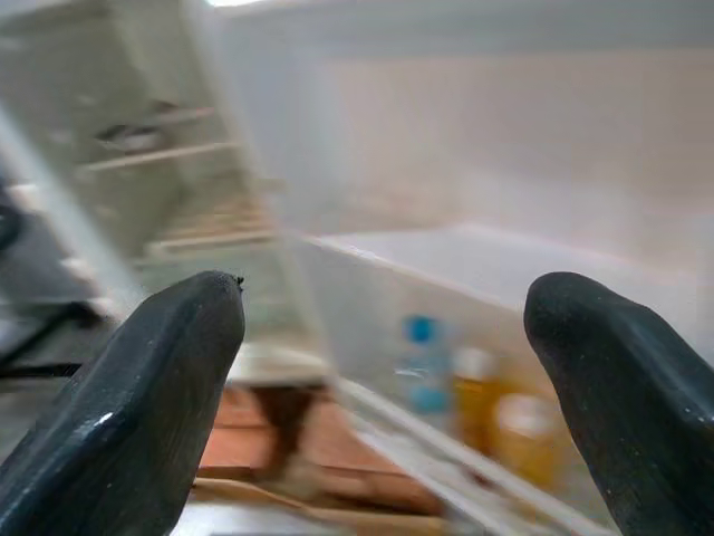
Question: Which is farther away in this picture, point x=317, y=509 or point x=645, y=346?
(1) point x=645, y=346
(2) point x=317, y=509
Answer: 2

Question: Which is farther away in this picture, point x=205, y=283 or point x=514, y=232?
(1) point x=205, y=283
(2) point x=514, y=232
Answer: 2

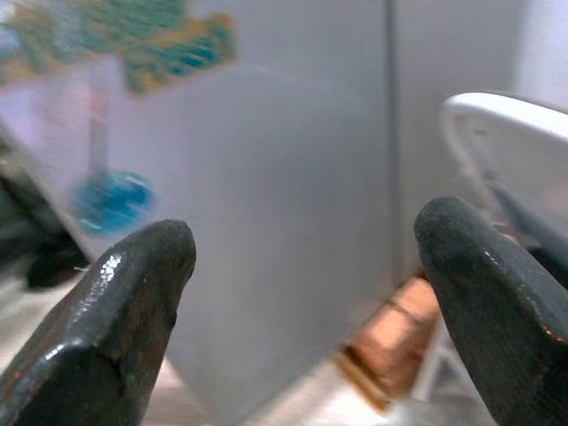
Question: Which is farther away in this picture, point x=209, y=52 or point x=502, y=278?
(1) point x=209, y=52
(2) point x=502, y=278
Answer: 1

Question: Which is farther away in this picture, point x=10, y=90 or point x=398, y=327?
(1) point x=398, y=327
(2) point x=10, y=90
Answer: 1

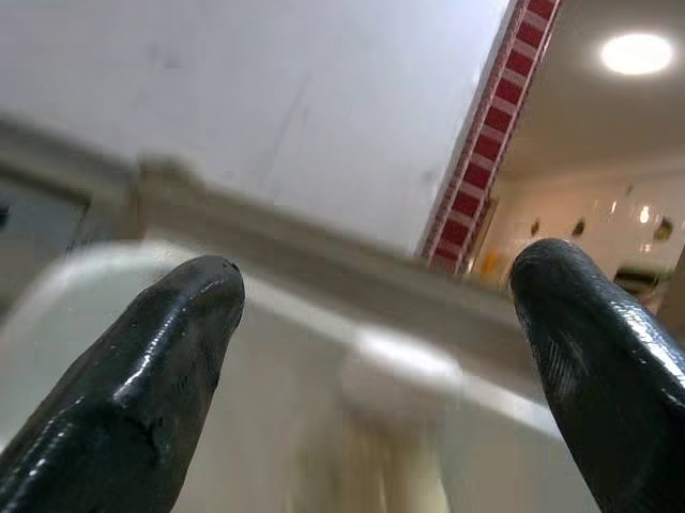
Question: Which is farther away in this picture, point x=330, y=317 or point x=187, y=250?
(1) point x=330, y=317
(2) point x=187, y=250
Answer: 2

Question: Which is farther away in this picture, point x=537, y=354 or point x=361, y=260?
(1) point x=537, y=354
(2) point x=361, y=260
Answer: 2

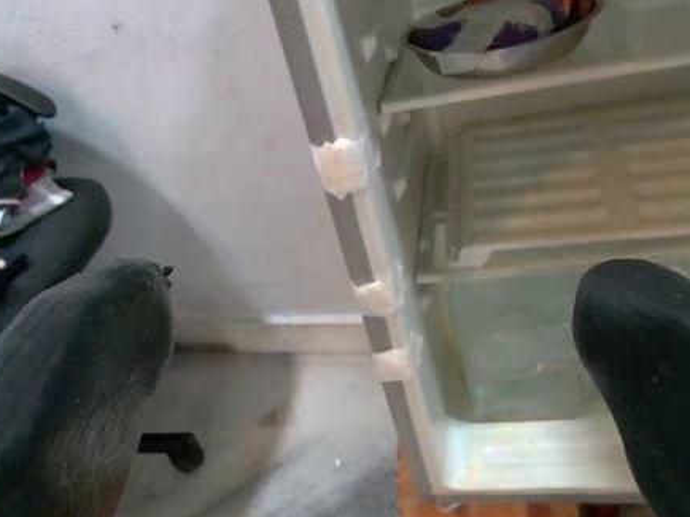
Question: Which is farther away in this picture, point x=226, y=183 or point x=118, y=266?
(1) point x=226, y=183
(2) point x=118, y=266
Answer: 1

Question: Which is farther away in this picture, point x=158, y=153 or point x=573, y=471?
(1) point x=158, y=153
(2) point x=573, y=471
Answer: 1

